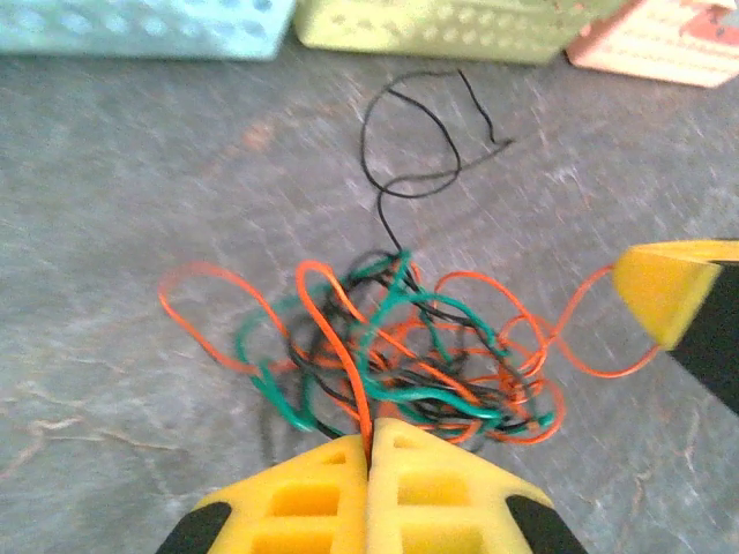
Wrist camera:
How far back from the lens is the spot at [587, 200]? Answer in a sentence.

Relative to the camera, the spot at [587, 200] sits at a depth of 30.7 centimetres.

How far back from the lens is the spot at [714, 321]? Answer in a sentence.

Relative to the camera, the spot at [714, 321] sits at a depth of 14.9 centimetres.

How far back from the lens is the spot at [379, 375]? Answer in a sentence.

Relative to the camera, the spot at [379, 375] sits at a depth of 18.1 centimetres.

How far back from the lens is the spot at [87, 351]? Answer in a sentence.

Relative to the camera, the spot at [87, 351] sits at a depth of 16.8 centimetres.

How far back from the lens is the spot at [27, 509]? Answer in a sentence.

Relative to the camera, the spot at [27, 509] sits at a depth of 14.9 centimetres.

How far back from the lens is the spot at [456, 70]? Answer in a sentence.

Relative to the camera, the spot at [456, 70] sits at a depth of 29.4 centimetres.

